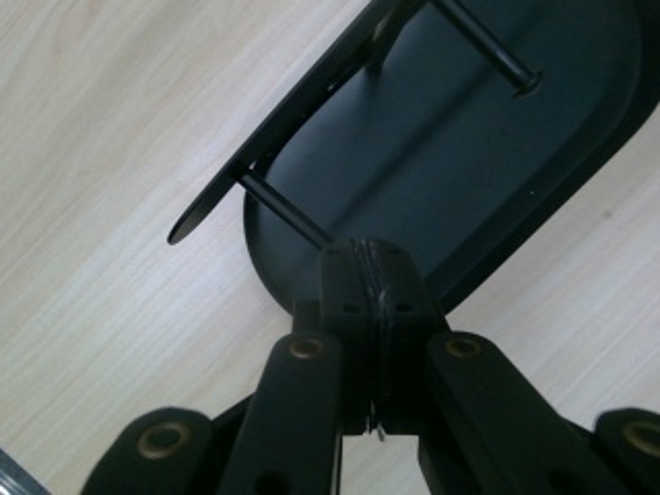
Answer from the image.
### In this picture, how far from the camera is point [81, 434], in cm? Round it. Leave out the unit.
30

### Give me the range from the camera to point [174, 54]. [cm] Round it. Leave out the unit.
29

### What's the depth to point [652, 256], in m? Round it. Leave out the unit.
0.30

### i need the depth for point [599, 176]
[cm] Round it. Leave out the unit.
30

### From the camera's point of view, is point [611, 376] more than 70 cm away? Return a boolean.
false

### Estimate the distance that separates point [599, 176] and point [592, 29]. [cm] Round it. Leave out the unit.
9

